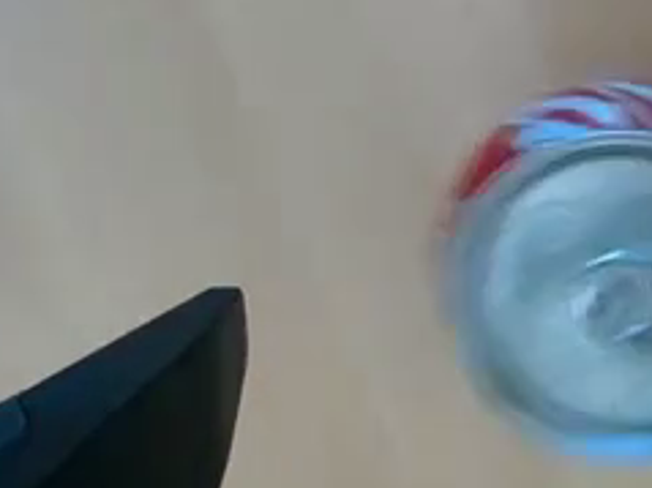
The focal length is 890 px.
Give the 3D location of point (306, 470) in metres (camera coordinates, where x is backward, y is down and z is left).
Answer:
(-0.298, 0.074, 0.005)

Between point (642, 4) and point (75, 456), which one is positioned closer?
point (75, 456)

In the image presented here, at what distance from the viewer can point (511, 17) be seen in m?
0.241

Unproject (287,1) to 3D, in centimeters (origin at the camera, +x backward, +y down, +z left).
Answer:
(-26.1, -7.2, 1.1)

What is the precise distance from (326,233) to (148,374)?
19.3cm

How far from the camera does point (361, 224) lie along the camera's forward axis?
0.271m

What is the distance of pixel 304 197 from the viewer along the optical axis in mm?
275

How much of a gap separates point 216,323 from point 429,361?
185mm

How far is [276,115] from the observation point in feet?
0.889

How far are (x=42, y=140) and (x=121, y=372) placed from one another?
232 millimetres

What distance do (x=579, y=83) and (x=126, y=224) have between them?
152 millimetres

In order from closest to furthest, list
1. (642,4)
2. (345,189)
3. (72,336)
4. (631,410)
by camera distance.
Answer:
1. (631,410)
2. (642,4)
3. (345,189)
4. (72,336)

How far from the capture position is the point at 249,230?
0.930ft

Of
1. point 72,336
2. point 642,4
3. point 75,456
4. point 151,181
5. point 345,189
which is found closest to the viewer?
point 75,456

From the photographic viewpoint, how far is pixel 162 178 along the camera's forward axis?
289mm

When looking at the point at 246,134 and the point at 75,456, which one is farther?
the point at 246,134

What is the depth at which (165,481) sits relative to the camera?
0.087 metres

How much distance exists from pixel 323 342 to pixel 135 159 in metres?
0.084

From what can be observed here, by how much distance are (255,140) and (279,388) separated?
0.081 meters

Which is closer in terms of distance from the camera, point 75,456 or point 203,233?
point 75,456

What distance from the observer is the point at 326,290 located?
280mm

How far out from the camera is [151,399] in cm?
8.3

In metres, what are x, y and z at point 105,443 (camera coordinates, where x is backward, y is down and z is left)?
(-0.075, 0.016, 0.018)
